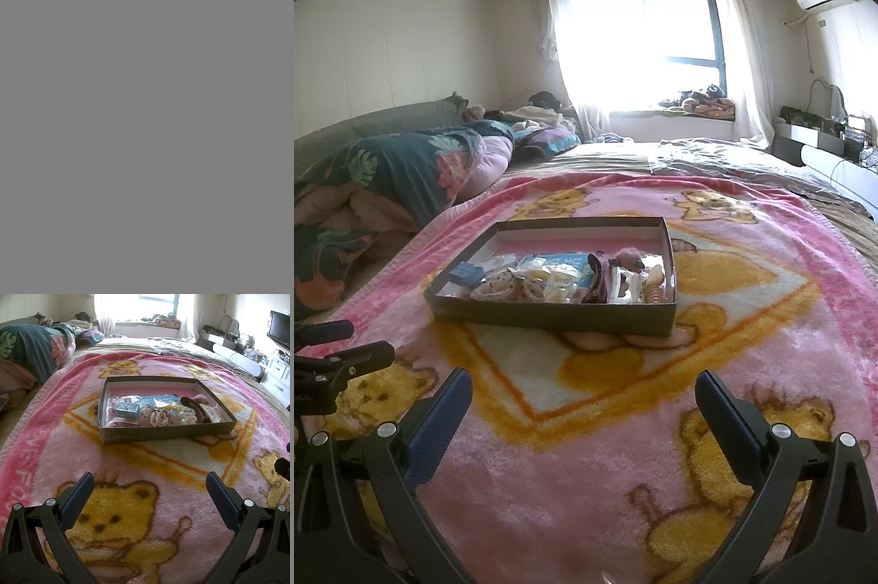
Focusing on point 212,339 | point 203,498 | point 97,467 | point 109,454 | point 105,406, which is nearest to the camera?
point 203,498

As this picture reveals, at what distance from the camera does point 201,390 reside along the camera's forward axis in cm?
40.0

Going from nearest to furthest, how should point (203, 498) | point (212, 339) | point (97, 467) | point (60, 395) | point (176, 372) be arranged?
point (203, 498), point (97, 467), point (60, 395), point (176, 372), point (212, 339)

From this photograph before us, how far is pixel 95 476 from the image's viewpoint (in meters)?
0.196

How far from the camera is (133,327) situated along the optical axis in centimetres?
203.9

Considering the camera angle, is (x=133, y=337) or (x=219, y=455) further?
(x=133, y=337)

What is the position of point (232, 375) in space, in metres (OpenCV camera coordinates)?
(0.525, -0.379, 0.638)

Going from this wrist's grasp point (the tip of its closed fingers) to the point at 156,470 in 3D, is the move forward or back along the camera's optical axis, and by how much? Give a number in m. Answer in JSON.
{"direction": "forward", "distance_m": 0.080}

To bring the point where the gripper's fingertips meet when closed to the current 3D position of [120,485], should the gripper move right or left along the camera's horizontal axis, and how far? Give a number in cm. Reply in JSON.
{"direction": "left", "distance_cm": 3.9}

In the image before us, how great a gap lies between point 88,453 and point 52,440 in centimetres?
9.9

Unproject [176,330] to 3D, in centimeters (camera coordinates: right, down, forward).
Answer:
(63.0, -224.4, 213.0)

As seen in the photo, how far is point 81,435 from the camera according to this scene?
256 millimetres

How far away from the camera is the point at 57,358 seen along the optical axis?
39.5cm

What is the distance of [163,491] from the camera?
186 millimetres

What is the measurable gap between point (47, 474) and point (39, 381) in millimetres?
364

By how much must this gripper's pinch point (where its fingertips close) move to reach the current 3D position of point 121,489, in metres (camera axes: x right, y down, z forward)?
(-0.038, 0.040, 0.054)

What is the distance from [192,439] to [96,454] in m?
0.187

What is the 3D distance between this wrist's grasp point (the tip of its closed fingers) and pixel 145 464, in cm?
8.8

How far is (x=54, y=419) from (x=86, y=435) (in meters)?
0.121

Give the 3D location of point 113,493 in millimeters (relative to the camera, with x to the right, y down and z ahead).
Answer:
(-45, 77, 179)

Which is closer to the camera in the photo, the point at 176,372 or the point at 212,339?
the point at 176,372

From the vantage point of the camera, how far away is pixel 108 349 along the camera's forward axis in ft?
2.780

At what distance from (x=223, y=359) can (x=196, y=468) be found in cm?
127.0

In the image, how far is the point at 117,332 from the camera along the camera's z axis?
6.715 feet

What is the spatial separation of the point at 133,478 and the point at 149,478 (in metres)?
0.024

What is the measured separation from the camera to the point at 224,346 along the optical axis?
1590 mm

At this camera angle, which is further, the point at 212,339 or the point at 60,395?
the point at 212,339
